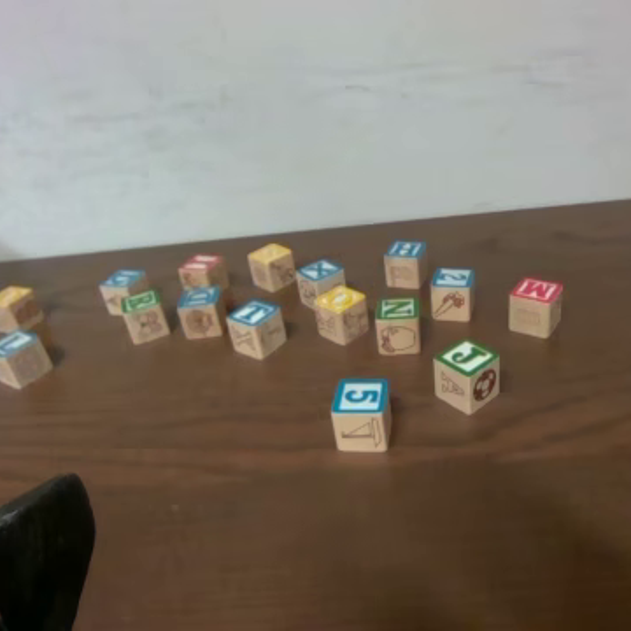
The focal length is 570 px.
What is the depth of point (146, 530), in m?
0.301
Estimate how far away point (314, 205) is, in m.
0.609
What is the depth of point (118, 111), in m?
0.557
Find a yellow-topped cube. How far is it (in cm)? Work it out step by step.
Pixel: (270, 262)
Opposite edges: (263, 247), (283, 286)
Apparent size = √((283 − 263)² + (286 − 247)²) = 44 px
Real size ≈ 4.0 cm
Distance from the camera = focal length × real size / apparent size = 570 × 4.0 / 44 = 51.8 cm
